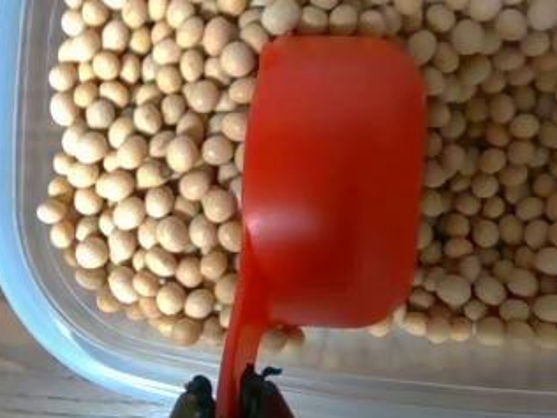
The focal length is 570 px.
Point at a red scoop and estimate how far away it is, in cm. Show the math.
Pixel: (335, 119)
Opposite edges: (243, 229), (415, 248)
Size in pixels = sqrt((415 - 243)**2 + (248 - 229)**2) = 173 px
Real size ~ 3.2 cm
Depth = focal length * real size / size in pixels = 570 * 3.2 / 173 = 10.5 cm
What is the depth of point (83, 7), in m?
0.13
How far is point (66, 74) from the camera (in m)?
0.13
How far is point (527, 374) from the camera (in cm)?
16.7
